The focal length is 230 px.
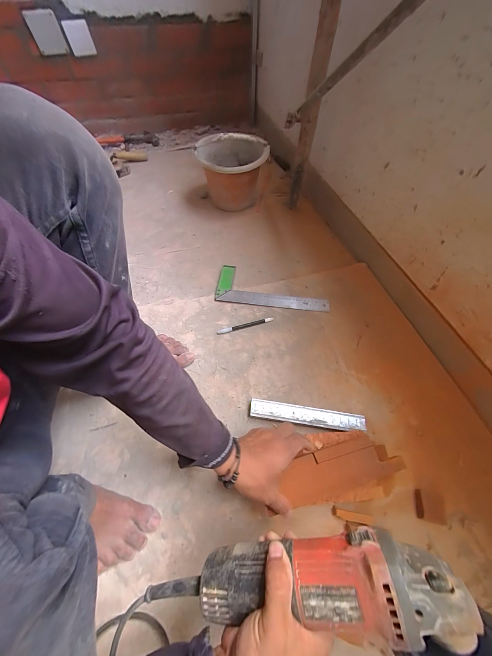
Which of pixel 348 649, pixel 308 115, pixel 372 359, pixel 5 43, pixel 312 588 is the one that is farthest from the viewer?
pixel 5 43

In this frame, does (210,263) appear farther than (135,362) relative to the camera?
Yes

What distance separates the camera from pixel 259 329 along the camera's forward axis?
0.579m

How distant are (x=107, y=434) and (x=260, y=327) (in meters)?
0.396

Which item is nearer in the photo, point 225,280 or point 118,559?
point 118,559

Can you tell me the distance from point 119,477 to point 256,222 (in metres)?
0.810

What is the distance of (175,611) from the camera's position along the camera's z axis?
1.088 feet

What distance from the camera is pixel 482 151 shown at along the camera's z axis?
375 millimetres

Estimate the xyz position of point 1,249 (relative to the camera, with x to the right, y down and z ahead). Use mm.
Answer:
(-160, -51, 151)

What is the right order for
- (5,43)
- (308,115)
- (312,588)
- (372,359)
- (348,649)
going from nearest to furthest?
1. (312,588)
2. (348,649)
3. (372,359)
4. (308,115)
5. (5,43)

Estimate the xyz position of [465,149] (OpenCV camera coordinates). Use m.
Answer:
(0.374, -0.304, 0.395)

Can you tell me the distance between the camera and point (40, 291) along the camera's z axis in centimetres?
17.5

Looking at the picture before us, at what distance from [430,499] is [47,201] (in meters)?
0.675

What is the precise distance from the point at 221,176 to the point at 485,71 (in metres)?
0.572

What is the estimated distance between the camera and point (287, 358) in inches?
21.36

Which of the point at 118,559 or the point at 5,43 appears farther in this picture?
the point at 5,43

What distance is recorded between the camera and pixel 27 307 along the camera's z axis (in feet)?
0.553

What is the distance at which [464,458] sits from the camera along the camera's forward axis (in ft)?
1.394

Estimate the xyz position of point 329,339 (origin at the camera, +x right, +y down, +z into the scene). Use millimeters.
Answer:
(202, 28, 561)

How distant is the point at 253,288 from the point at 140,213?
1.769 feet

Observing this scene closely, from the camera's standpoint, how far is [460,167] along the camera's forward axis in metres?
0.410

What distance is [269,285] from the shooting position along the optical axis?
65.0cm

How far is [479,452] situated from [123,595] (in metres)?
0.642
